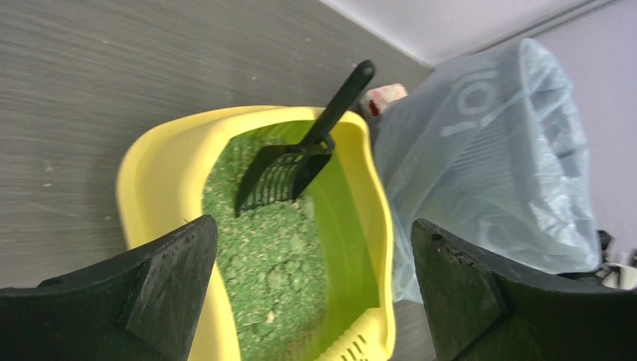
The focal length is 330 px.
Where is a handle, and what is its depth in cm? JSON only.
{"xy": [361, 75], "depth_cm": 29.1}
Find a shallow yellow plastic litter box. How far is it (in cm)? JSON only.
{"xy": [171, 156], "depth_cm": 24.4}
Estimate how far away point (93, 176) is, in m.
0.310
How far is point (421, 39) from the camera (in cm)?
80.4
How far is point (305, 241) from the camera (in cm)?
45.4
